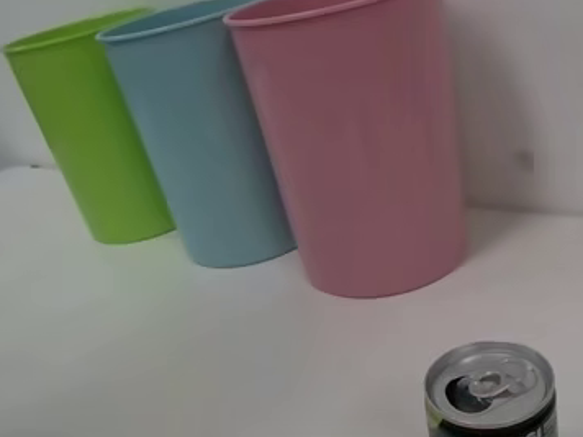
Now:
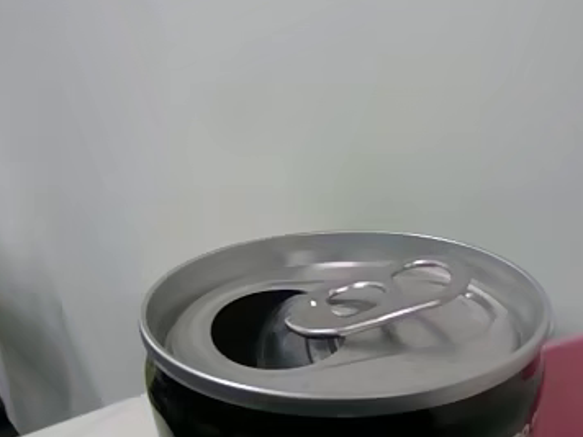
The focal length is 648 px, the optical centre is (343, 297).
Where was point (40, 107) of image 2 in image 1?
out of view
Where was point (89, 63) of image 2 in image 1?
out of view
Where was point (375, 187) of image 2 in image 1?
out of view
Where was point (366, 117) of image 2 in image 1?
out of view
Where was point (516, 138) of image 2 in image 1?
out of view
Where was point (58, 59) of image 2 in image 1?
out of view
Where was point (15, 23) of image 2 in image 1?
out of view
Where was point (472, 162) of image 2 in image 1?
out of view
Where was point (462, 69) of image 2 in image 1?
out of view
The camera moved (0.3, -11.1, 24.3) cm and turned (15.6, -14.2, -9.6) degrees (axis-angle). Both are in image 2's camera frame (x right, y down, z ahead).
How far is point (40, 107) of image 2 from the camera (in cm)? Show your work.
In image 1: out of view, so can't triangulate
Estimated depth ≈ 119.6 cm
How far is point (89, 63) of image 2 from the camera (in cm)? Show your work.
In image 1: out of view, so can't triangulate
Estimated depth ≈ 95.1 cm
